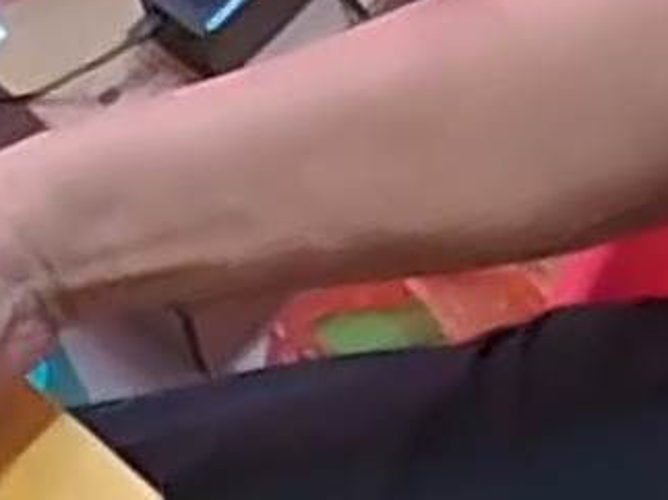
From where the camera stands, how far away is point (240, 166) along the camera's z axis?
437 mm

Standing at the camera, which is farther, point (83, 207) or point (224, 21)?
point (224, 21)

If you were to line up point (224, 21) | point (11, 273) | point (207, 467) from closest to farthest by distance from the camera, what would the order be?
point (11, 273) → point (207, 467) → point (224, 21)

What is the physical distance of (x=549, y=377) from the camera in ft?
1.92

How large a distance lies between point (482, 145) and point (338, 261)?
0.05 meters

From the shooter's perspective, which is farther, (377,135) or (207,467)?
(207,467)

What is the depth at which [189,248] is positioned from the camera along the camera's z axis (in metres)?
0.44

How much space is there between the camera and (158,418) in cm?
58.2

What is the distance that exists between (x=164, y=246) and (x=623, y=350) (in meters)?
0.21

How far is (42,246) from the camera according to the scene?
0.43 metres

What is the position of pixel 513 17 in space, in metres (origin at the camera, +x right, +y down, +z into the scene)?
(0.050, -0.064, 0.446)

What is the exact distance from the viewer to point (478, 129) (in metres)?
0.44

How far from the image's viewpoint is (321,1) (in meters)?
0.87

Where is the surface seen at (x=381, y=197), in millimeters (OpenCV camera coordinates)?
(13, -14, 442)

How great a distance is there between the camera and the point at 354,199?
0.44 m

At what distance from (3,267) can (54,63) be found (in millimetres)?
429

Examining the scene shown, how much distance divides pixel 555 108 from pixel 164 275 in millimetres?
116

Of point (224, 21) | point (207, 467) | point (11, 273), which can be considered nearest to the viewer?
point (11, 273)

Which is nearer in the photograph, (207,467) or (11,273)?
(11,273)

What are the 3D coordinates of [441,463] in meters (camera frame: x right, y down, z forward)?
(0.037, 0.074, 0.563)

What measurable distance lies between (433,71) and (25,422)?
6.16 inches

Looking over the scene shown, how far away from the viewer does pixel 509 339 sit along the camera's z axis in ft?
1.97

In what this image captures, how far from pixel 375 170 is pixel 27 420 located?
0.13 m
